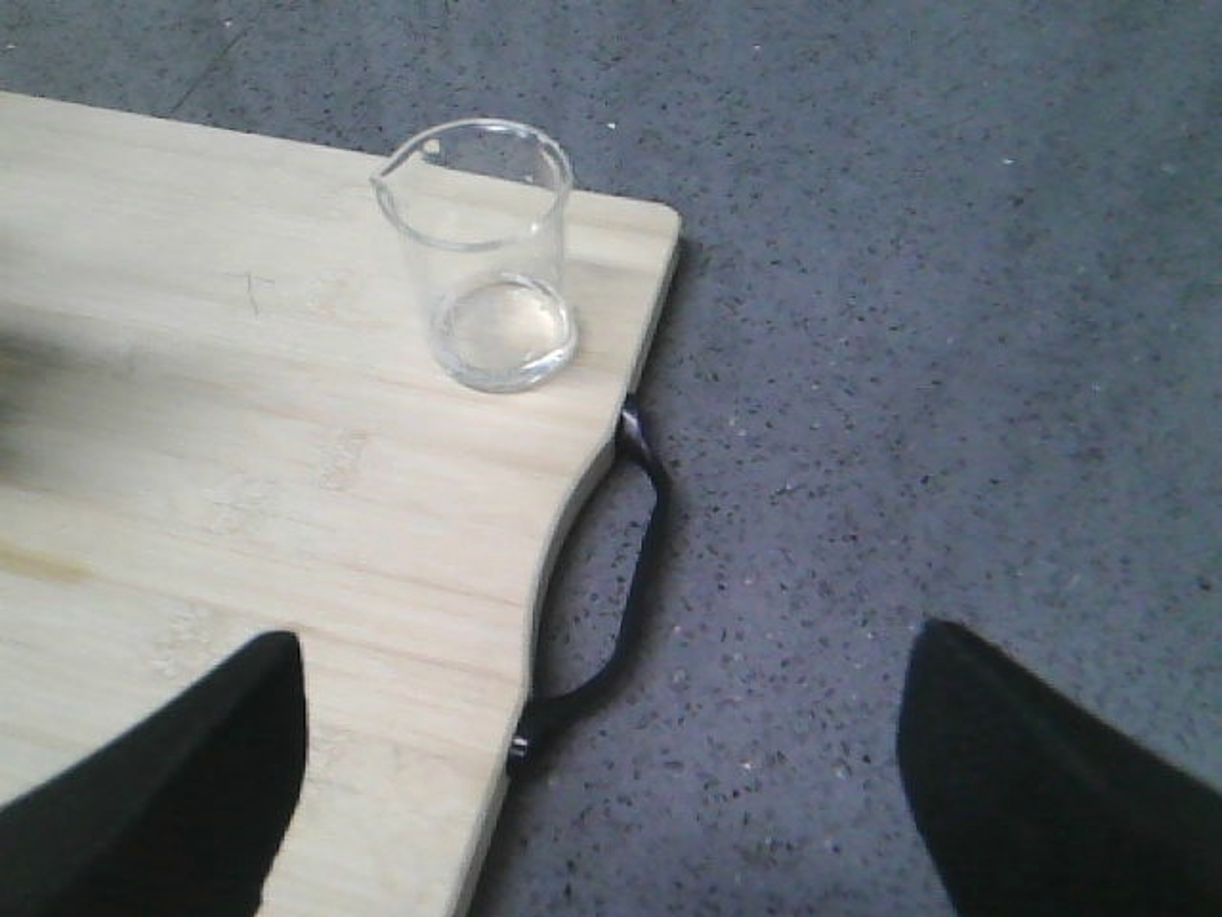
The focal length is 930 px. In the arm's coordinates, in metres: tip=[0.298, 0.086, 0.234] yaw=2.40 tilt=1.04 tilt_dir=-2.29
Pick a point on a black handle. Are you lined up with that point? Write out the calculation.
Black handle: at (545, 715)
Spot straight below the gripper: (652, 912)
Gap right in the picture ≈ -0.023 m
Gap up in the picture ≈ 0.039 m
Picture right, in the arm's axes = (cos(yaw), sin(yaw)) = (cos(2.40), sin(2.40)) = (-0.737, 0.675)
Picture up, in the arm's axes = (-sin(yaw), cos(yaw)) = (-0.675, -0.737)
Move = gap right * picture right + gap up * picture up = -0.023 * (-0.737, 0.675) + 0.039 * (-0.675, -0.737) = (-0.009, -0.044) m
Goal = tip + move = (0.298, 0.086) + (-0.009, -0.044) = (0.289, 0.042) m
Distance to move = sqrt((-0.009)^2 + (-0.044)^2) = 0.045 m
Lined up (within 0.02 m)? 0.045 >= 0.02, so no
